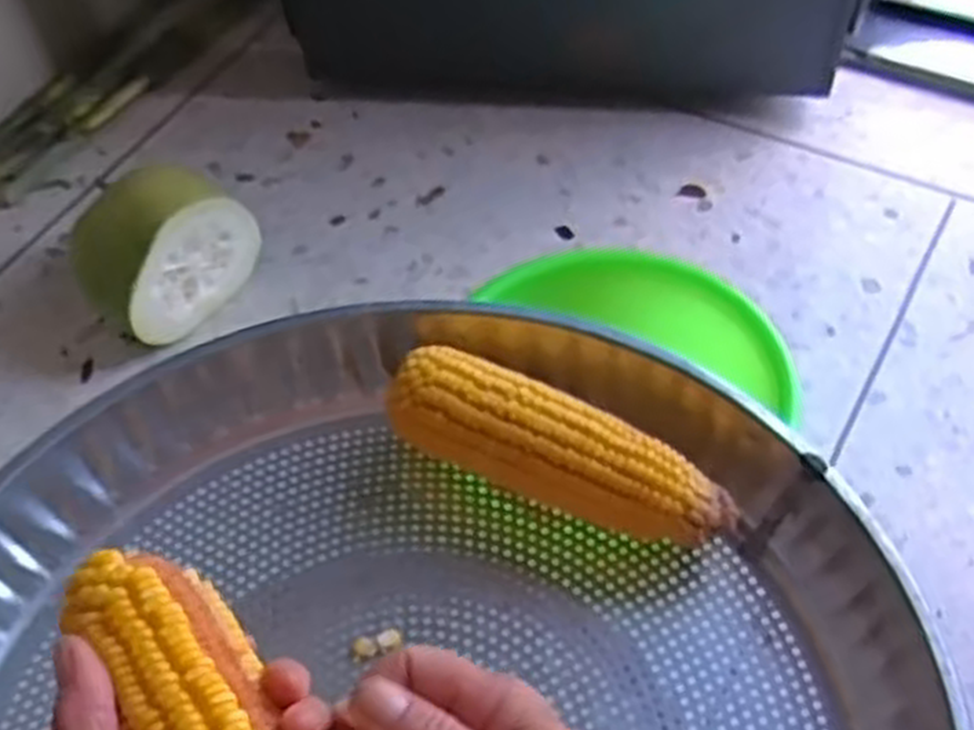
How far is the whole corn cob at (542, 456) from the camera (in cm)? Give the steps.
Edge pixels: (390, 377), (731, 529)
Actual span ≈ 20.4 cm
Span in the image = √((731 - 390)² + (529 - 377)²) = 373 px
Focal length ≈ 1000 px
Depth = focal length · actual span / span in the image = 1000 · 20.4 / 373 = 54.7 cm
